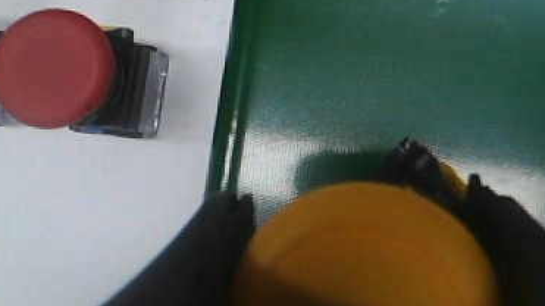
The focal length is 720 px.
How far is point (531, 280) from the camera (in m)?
0.09
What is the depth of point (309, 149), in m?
0.23
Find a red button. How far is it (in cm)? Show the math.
Pixel: (52, 65)
Endpoints: (8, 112), (95, 25)
Apparent size = √((95 − 8)² + (112 − 25)²) = 123 px
True size ≈ 3.7 cm
Depth = focal length × true size / apparent size = 720 × 3.7 / 123 = 21.7 cm
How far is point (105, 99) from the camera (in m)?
0.23
